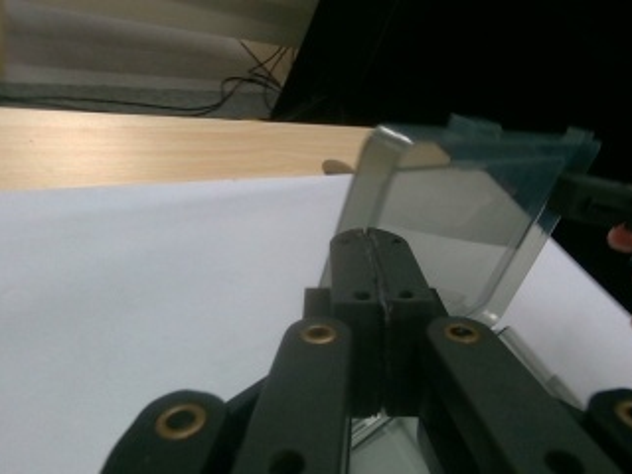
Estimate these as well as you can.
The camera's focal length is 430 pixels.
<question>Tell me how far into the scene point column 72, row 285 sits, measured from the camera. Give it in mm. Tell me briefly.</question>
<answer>211mm or so.</answer>
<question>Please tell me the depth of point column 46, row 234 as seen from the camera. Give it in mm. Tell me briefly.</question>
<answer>Its depth is about 223mm.</answer>
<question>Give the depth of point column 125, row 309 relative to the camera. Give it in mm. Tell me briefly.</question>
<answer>Maybe 216mm.</answer>
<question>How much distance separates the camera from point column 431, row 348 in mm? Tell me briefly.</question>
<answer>Approximately 70mm.</answer>
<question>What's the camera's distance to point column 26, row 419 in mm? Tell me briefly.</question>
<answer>It's about 167mm away.</answer>
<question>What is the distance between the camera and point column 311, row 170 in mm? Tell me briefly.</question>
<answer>431mm, roughly.</answer>
